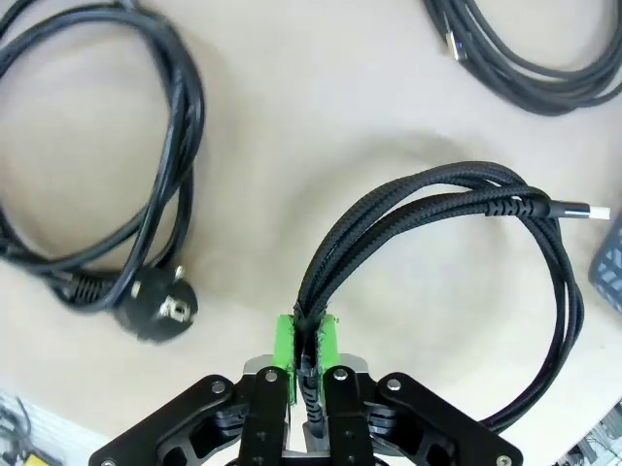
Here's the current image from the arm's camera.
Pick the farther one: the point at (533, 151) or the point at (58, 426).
I'd go with the point at (58, 426).

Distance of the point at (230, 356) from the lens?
It's 202 mm away.

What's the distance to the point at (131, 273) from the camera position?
The point at (131, 273) sits about 135 mm away.

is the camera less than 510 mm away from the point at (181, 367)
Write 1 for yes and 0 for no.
1

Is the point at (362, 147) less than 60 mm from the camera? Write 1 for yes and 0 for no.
0

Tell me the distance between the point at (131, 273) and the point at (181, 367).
Around 96 mm.

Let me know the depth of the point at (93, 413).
The point at (93, 413) sits about 223 mm away.

